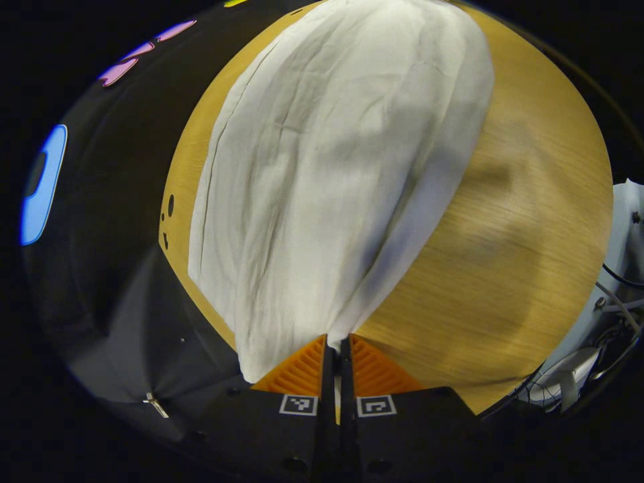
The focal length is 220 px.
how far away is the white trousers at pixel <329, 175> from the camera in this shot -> Estimated at 0.137 meters.
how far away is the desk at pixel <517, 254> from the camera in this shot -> Estimated at 0.078 meters.
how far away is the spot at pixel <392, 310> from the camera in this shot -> Estimated at 0.125 meters.
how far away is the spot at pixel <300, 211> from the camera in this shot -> Estimated at 0.155 meters.
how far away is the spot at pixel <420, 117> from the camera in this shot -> Estimated at 0.097 meters.
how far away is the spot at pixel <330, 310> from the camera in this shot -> Estimated at 0.145 meters.
